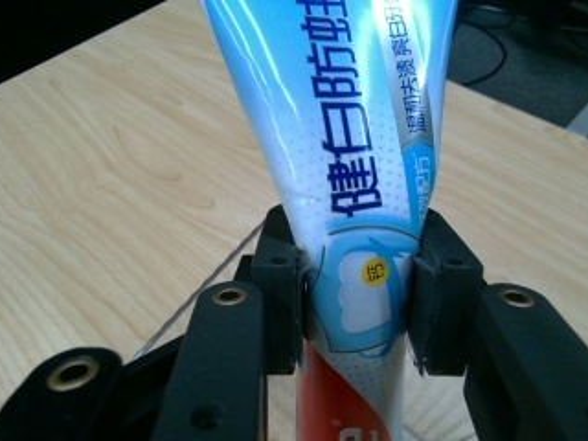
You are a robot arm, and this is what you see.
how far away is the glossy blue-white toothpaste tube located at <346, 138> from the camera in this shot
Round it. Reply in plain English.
The glossy blue-white toothpaste tube located at <346, 138> sits about 8 cm away.
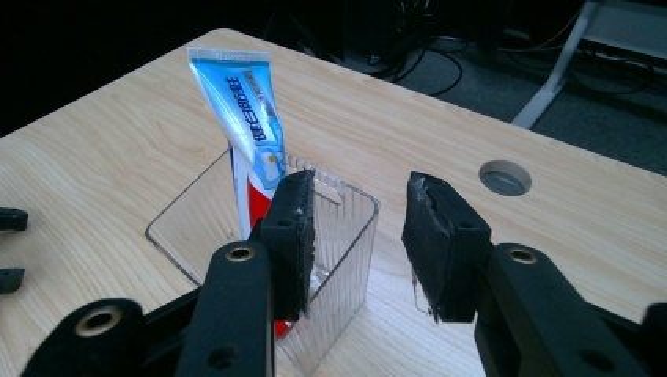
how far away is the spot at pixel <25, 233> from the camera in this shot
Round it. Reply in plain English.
The spot at pixel <25, 233> sits about 34 cm away.
